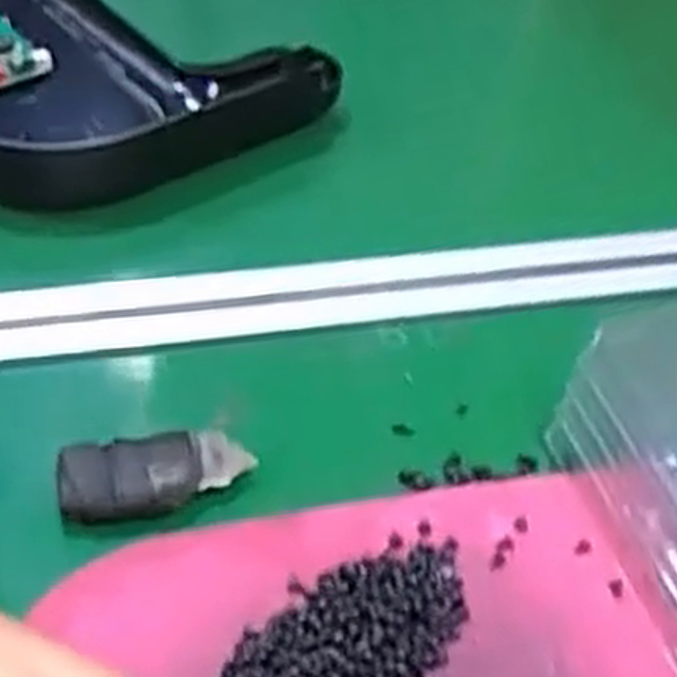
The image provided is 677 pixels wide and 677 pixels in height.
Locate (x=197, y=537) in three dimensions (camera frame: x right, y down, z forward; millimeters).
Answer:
(-51, 72, 458)

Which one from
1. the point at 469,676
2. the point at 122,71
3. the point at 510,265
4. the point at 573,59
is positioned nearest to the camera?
the point at 469,676

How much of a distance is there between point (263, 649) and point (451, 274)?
0.232 m

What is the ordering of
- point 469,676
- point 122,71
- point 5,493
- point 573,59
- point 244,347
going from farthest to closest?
point 573,59, point 122,71, point 244,347, point 5,493, point 469,676

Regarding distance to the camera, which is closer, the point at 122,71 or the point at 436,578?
the point at 436,578

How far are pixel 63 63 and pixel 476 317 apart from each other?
0.303 meters

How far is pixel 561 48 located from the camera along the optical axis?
1324 millimetres

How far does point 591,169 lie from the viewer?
1.406 m

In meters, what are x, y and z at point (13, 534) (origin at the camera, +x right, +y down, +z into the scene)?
(-0.128, 0.077, 0.489)

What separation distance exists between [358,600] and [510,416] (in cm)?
12.0

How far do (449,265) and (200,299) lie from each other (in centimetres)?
11.9

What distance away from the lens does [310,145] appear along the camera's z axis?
65.7 cm

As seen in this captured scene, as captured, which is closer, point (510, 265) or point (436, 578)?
point (436, 578)

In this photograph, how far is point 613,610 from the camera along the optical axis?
1.500 feet

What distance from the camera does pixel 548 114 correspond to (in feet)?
4.484

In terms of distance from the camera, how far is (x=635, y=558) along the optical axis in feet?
1.535

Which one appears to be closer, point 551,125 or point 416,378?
point 416,378

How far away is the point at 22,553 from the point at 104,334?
10.5 centimetres

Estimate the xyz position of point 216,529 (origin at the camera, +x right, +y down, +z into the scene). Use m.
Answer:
(-0.045, 0.070, 0.461)

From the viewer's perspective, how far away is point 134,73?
68.3cm

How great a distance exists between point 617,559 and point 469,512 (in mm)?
55

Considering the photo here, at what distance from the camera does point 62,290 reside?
1.826ft

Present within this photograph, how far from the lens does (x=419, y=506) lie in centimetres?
47.8
